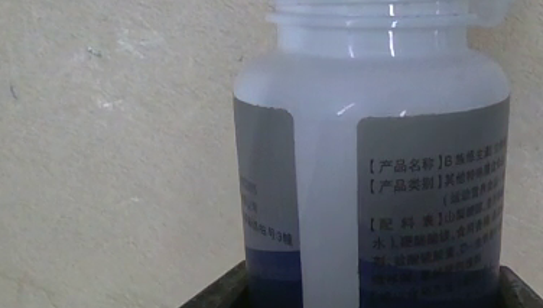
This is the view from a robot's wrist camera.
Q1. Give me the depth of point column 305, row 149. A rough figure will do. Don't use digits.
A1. Ten centimetres.

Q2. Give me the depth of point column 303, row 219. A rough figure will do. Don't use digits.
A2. Ten centimetres.

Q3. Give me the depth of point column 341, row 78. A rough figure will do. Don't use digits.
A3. Ten centimetres.

